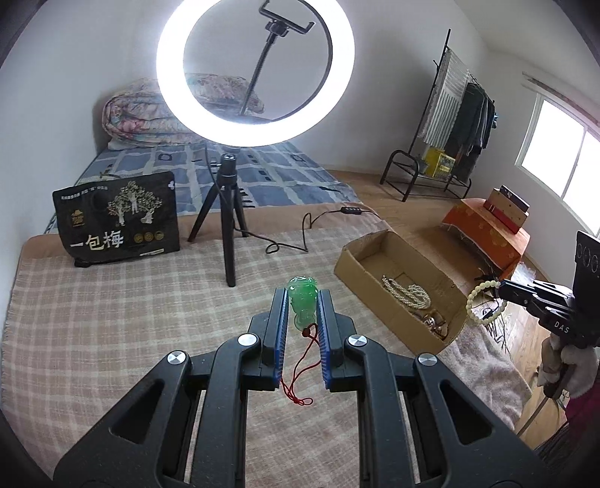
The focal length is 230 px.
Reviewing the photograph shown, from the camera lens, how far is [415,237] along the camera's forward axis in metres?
1.371

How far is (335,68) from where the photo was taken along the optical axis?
9.84 inches

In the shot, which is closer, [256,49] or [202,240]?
[202,240]

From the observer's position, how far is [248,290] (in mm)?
359

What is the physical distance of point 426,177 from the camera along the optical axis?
6.241 feet

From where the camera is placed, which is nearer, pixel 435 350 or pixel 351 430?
pixel 351 430

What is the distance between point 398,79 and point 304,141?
1.081m

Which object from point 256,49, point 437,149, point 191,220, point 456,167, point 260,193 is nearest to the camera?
point 191,220

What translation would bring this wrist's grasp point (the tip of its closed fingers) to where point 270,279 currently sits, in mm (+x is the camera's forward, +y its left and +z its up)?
(259, 50, -39)

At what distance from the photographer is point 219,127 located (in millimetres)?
258

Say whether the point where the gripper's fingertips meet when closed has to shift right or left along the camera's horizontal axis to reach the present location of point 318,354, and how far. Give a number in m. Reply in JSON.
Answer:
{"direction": "right", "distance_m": 0.026}

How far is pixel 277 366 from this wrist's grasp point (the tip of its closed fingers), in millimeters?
60

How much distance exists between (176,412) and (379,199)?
1803 millimetres

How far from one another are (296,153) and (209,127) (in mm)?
880

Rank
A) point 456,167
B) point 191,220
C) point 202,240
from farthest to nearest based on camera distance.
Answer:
1. point 456,167
2. point 191,220
3. point 202,240

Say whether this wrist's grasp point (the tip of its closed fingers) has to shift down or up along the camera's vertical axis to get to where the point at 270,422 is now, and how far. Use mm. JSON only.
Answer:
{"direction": "down", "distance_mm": 181}

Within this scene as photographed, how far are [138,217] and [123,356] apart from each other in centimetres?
21.8

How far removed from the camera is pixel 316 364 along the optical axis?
0.913 ft

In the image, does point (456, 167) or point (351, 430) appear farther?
point (456, 167)

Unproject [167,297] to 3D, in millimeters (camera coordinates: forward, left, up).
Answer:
(301, 201, -93)

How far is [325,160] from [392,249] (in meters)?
1.541

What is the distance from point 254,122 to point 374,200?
151.4 cm

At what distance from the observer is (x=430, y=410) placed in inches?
1.70

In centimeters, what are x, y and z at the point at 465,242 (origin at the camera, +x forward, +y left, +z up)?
(146.4, -127.5, -4.8)

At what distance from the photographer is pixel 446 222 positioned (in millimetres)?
1539

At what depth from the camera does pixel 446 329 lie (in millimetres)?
344

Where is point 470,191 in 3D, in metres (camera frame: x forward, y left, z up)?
(2.484, -2.317, 0.615)
